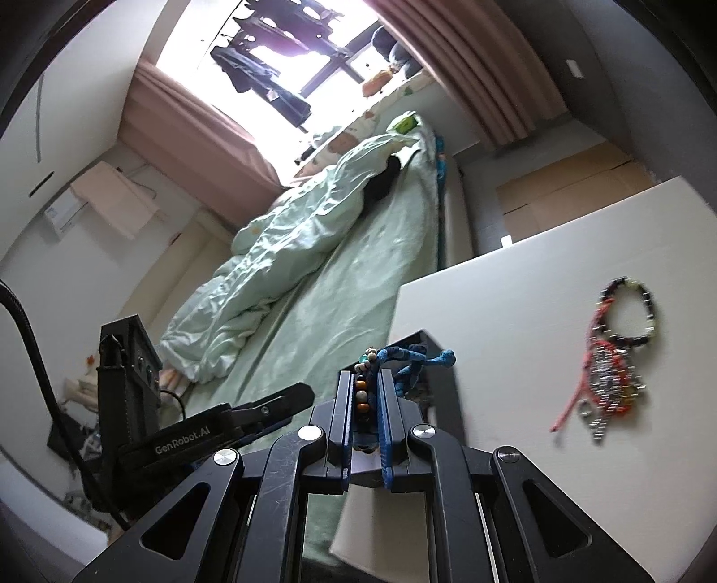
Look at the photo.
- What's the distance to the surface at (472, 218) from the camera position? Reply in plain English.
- Along the camera's viewing axis, the surface at (472, 218) is 1128 mm out.
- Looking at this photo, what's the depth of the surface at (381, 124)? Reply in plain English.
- Seen from the camera, the surface at (381, 124) lies at a depth of 1389 mm.
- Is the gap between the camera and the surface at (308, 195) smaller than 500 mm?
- No
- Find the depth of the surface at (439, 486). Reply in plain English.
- The depth of the surface at (439, 486) is 54 mm.
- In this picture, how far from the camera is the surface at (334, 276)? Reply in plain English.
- The camera depth at the surface at (334, 276) is 604 mm.
